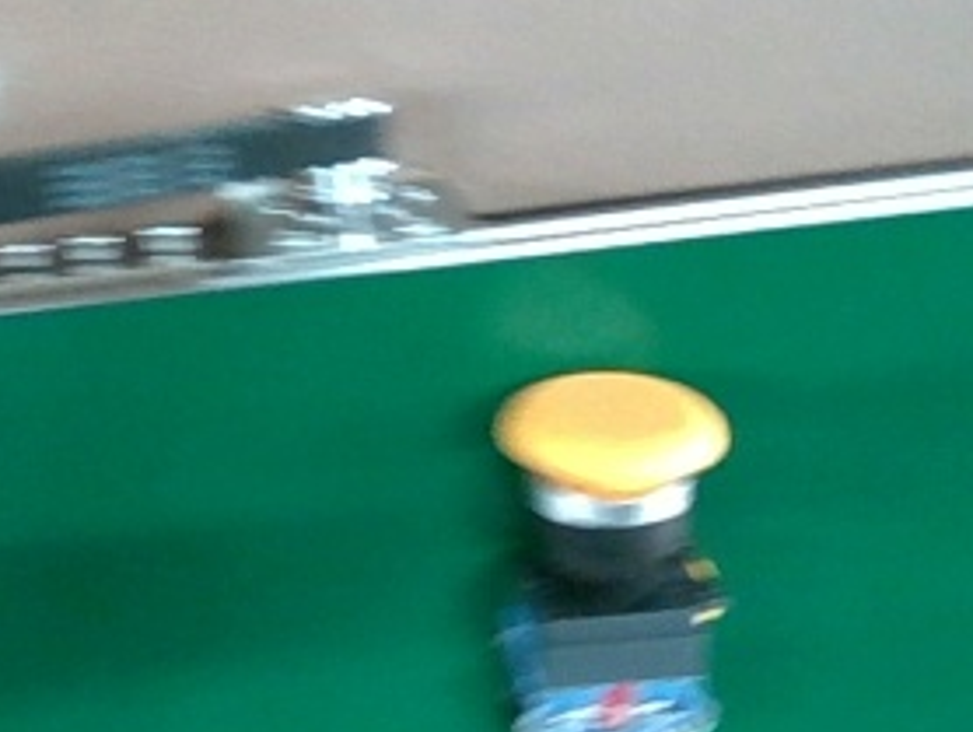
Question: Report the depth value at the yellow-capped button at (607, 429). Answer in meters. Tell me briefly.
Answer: Relative to the camera, the yellow-capped button at (607, 429) sits at a depth of 0.26 m.

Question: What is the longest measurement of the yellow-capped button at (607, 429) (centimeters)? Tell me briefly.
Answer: The object referred to as the yellow-capped button at (607, 429) is roughly 5 cm long.

